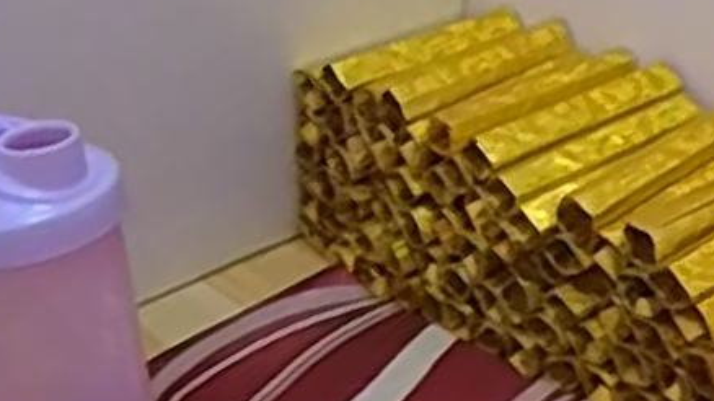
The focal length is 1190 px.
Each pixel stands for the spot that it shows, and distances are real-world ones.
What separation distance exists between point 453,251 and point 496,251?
3.4 cm

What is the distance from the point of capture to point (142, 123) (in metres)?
0.694

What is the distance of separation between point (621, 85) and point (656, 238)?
144mm

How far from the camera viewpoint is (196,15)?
0.641 meters

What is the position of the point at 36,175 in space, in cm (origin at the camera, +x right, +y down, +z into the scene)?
(-13.0, -1.0, 50.1)

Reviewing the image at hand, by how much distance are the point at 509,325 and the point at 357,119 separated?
0.149 m

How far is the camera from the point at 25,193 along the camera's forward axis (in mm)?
497

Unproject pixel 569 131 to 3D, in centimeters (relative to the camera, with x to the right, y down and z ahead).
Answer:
(11.0, -3.6, 61.3)

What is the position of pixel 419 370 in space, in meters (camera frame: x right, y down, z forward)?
(0.033, 0.089, 0.621)

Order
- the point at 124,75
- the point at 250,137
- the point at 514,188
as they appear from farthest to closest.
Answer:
the point at 250,137
the point at 124,75
the point at 514,188

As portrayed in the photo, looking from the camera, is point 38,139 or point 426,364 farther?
point 426,364

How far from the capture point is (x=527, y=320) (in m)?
0.599

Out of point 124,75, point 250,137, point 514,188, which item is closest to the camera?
point 514,188

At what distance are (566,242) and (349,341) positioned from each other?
149mm

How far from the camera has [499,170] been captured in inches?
23.48

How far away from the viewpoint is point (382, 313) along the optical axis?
679 mm

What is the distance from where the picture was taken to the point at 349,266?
70.4 cm

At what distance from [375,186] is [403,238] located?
0.040 metres

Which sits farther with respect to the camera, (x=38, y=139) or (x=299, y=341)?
(x=299, y=341)

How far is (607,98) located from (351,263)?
0.180 meters

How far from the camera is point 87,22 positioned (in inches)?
23.07

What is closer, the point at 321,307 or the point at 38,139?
the point at 38,139

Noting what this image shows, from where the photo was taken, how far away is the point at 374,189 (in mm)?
684
